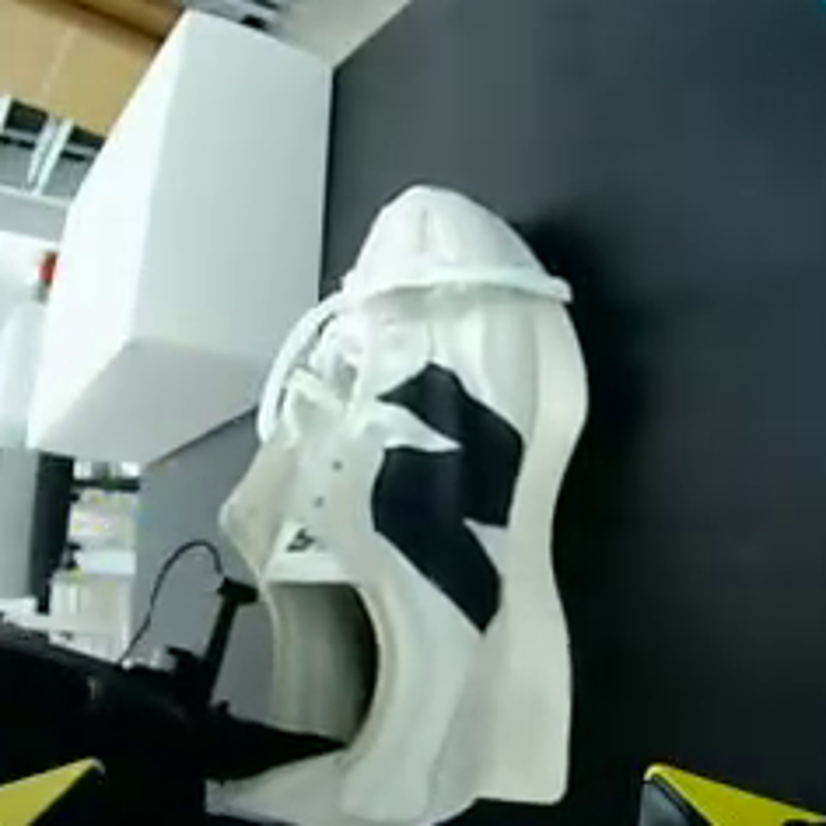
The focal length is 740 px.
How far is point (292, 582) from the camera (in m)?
0.262
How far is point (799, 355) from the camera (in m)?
0.238
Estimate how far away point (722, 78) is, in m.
0.265
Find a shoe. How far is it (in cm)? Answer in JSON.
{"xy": [393, 498], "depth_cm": 25.9}
